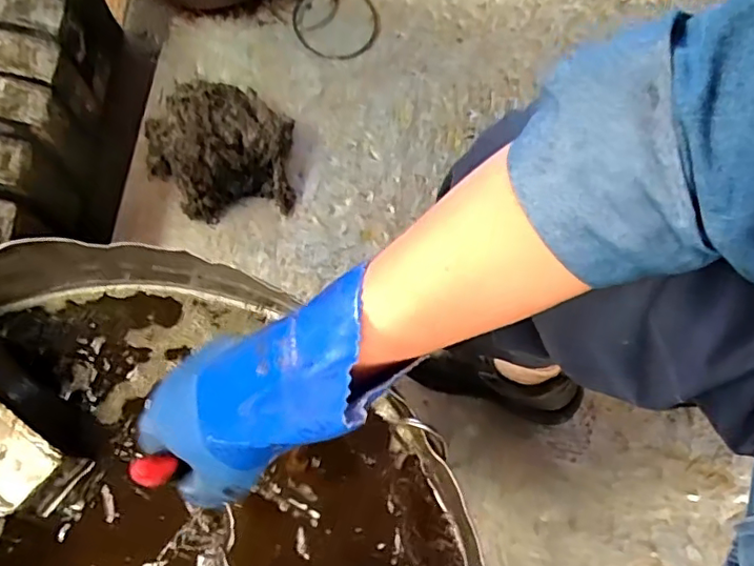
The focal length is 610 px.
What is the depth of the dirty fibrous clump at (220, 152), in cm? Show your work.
Edge pixels: (146, 149), (292, 149)
Real size: about 20.3 cm
Size in the image = 292 - 146 = 146 px
Depth = focal length * real size / size in the image = 610 * 20.3 / 146 = 84.8 cm
